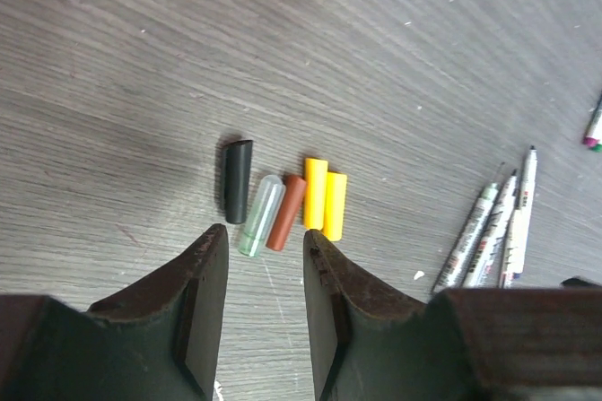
**Figure out whether the pen at (492, 235) lies left or right of the hand. Tell me briefly.**
Should be right.

**Would the pen at (492, 235) remain out ahead of the end effector after it moves 6cm forward? Answer yes or no.**
Yes

